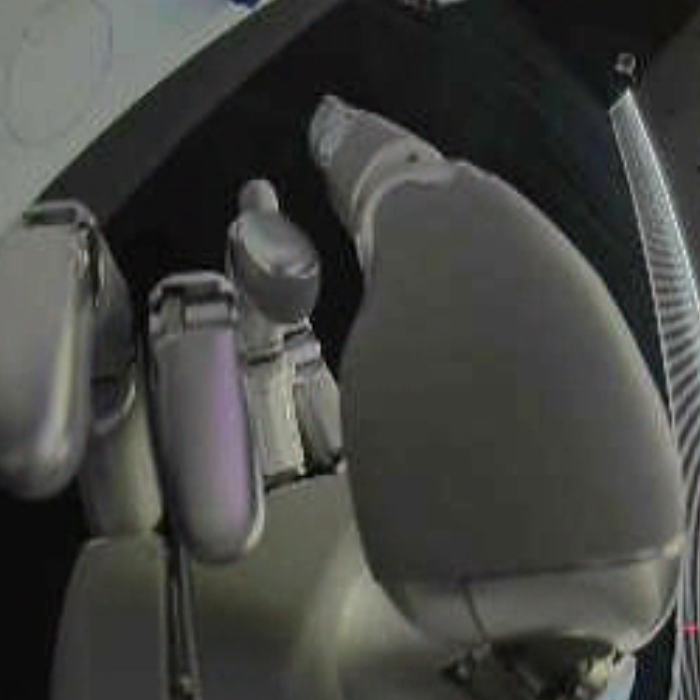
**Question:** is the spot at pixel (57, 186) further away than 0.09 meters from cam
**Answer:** Yes

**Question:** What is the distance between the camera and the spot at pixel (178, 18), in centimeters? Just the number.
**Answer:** 17.8

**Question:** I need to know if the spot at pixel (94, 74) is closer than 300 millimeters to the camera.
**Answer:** Yes

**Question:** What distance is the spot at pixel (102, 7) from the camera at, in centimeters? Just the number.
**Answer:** 12.0

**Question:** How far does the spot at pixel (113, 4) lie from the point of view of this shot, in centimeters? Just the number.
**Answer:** 12.5

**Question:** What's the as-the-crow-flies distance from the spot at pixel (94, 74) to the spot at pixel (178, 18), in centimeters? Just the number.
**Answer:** 6.6

